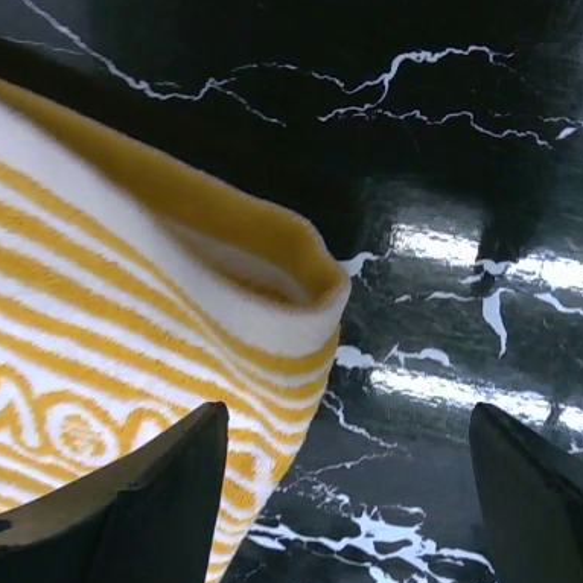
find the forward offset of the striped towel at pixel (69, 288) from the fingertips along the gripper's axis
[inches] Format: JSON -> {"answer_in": 1.7}
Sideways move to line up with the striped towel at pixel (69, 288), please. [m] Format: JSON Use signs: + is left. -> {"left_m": 0.082}
